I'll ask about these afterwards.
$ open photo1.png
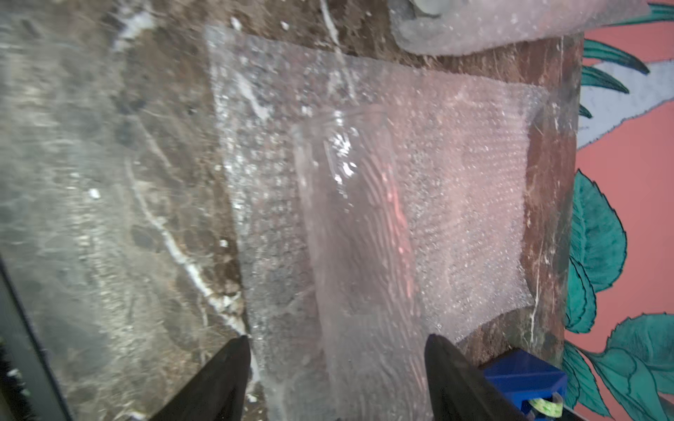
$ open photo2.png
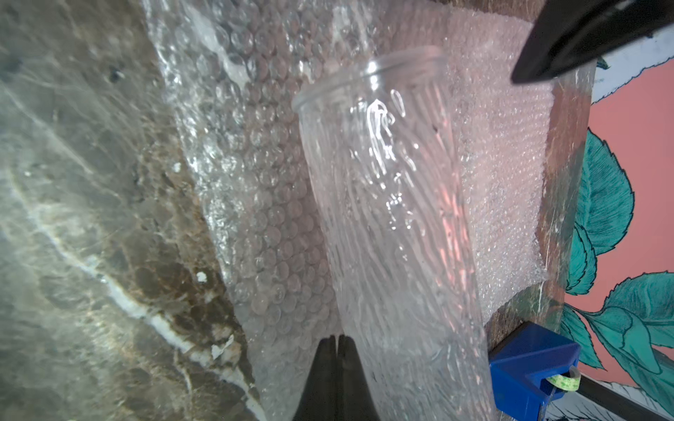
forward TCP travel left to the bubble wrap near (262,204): 2.0 in
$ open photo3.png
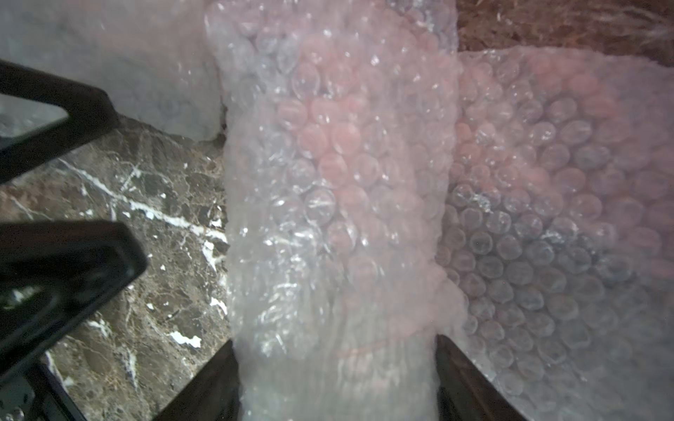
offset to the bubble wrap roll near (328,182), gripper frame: left by 0.1 in / up by 2.6 in / forward by 0.1 in
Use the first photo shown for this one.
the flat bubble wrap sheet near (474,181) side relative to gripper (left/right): right
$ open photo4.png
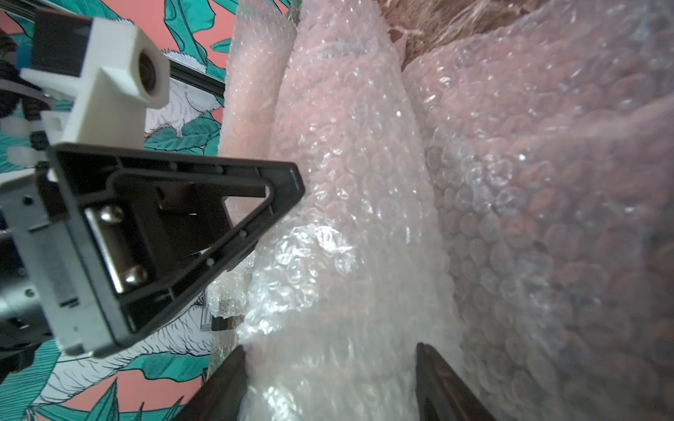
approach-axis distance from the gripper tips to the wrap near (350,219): 0.9 in
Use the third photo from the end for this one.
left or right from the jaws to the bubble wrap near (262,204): left
